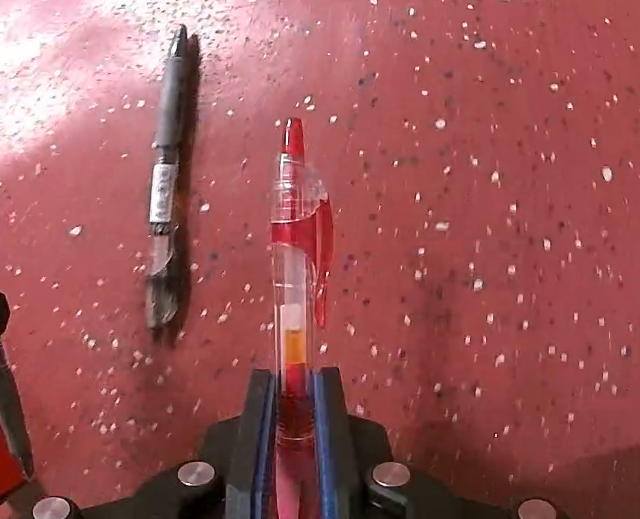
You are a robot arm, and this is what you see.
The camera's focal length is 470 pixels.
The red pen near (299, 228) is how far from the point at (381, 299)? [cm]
9.8 centimetres.
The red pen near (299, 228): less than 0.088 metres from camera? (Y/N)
N.
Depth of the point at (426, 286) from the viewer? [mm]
206 millimetres.
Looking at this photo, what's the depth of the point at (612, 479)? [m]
0.197 metres.
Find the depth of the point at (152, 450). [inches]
9.5 inches.
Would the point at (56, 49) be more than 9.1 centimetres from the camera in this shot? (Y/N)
Y.
